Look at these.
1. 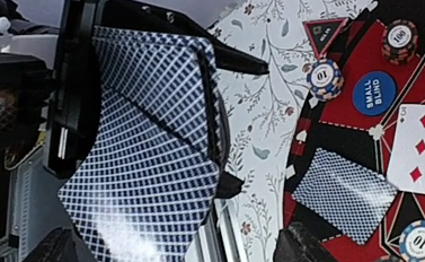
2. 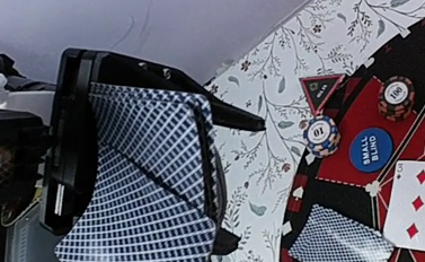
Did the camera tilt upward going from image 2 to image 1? No.
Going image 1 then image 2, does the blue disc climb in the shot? No.
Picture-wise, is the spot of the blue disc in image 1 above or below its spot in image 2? Above.
